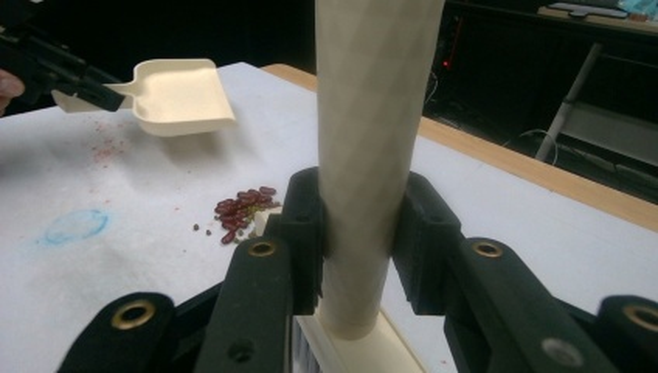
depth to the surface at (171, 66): 46.2 cm
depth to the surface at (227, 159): 40.3 cm
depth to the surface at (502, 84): 166.2 cm
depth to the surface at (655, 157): 127.7 cm
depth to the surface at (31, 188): 34.3 cm
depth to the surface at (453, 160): 42.3 cm
